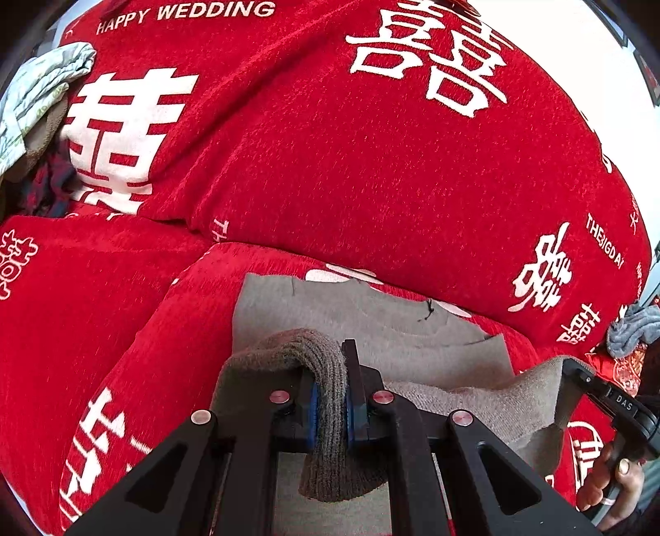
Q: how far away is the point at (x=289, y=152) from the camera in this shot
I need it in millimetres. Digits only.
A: 302
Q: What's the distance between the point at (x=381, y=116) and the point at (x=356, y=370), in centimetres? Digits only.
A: 31.1
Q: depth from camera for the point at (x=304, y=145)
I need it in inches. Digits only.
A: 11.7
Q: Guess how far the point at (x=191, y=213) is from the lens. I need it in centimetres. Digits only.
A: 35.3
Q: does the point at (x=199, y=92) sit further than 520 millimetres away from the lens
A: No.
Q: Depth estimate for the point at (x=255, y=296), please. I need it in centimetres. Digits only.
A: 28.7
